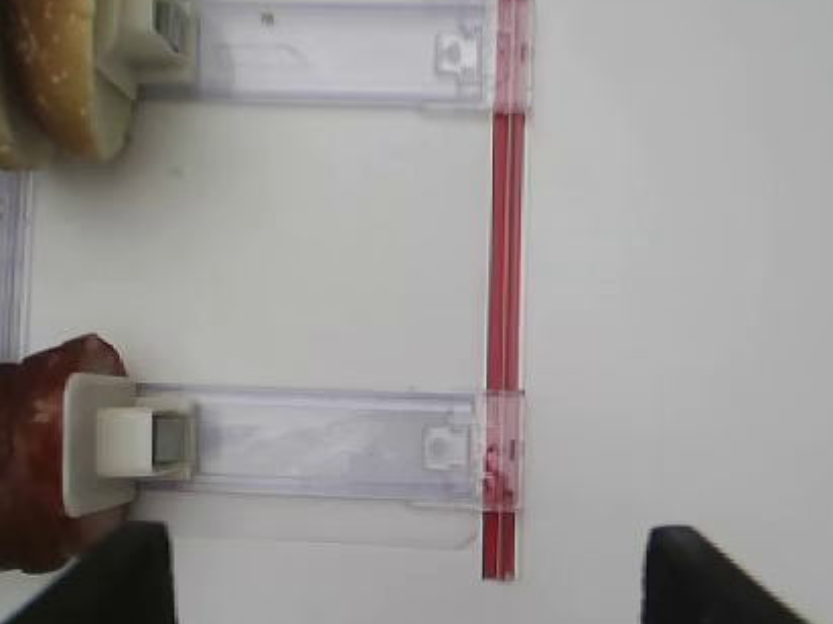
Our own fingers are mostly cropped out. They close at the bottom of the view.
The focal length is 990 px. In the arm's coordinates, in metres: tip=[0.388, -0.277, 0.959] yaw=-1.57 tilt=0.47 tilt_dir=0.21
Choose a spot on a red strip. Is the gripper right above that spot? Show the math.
Red strip: at (507, 349)
Where the gripper would land: (469, 484)
Offset right in the picture ≈ 0.012 m
Offset up in the picture ≈ 0.043 m
Picture right, in the arm's axes = (cos(yaw), sin(yaw)) = (cos(-1.57), sin(-1.57)) = (0.001, -1.000)
Picture up, in the arm's axes = (-sin(yaw), cos(yaw)) = (1.000, 0.001)
Move = offset right × picture right + offset up × picture up = 0.012 × (0.001, -1.000) + 0.043 × (1.000, 0.001) = (0.043, -0.012) m
Target = tip + move = (0.388, -0.277) + (0.043, -0.012) = (0.431, -0.289) m
Length of the move = √(0.043² + (-0.012)²) = 0.045 m
Lined up (within 0.02 m)? 0.045 ≥ 0.02, so no
